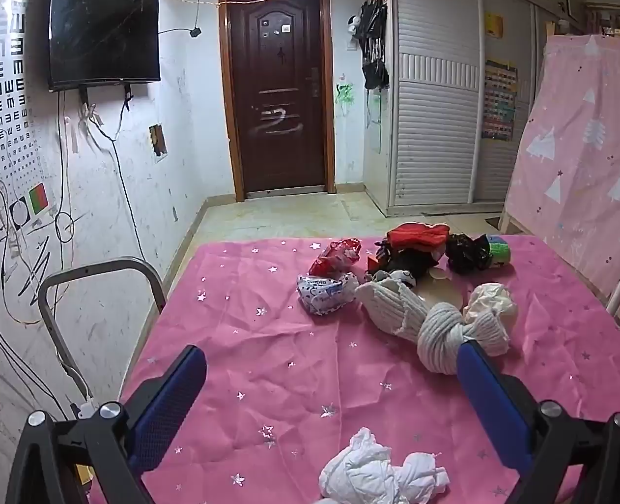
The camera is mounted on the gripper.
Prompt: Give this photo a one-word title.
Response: Clutter

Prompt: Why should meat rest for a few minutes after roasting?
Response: Resting helps the meat keep more of its juices when it is cut.

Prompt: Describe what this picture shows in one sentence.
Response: A gripper with two blue-padded fingers reaches over a pink, star-patterned surface holding white cloth, a bundle of pale cord-like material and crumpled packages, with a dark door and a wall-mounted screen in the background.

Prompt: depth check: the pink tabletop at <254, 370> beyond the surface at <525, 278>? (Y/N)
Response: N.

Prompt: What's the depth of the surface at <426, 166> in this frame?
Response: Approx. 6.7 feet.

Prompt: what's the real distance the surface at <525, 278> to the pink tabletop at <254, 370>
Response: Approx. 1.2 feet.

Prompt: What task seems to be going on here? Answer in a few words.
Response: Sorting or tidying items

